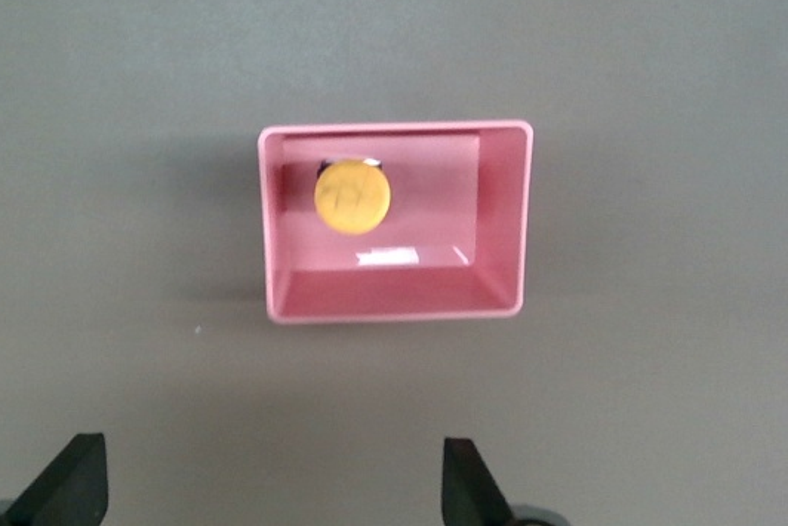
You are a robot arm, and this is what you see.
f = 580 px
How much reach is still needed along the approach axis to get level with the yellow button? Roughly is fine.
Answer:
14 cm more.
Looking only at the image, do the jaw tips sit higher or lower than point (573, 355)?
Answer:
In the image, the jaw tips appear lower than point (573, 355).
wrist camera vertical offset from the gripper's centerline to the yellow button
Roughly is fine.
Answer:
Shift 7 cm up to line up.
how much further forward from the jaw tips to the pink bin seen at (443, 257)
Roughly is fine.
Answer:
23 cm or so.
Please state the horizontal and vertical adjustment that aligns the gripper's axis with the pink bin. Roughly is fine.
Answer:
Move 10 cm right and 2 cm up to align with the pink bin.
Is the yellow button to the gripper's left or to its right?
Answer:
That's right.
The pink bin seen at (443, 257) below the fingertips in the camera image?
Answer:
No.
